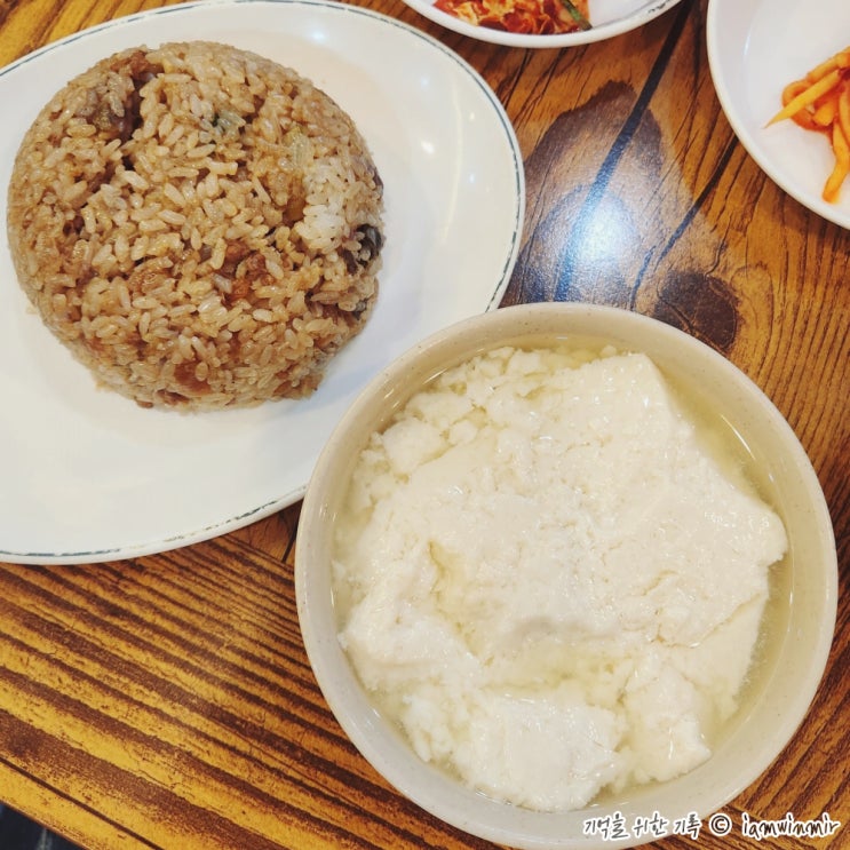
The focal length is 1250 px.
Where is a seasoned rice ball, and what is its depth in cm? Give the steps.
Location: (197, 227)
Edge pixels: (39, 117), (355, 333)
Size in the image = √((355 − 39)² + (333 − 117)²) = 383 px
Real size ≈ 11.2 cm
Distance from the camera = focal length × real size ÷ size in the image = 1250 × 11.2 ÷ 383 = 36.6 cm
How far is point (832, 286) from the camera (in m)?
0.402
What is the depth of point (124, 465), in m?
0.388
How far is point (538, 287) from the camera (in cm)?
40.6
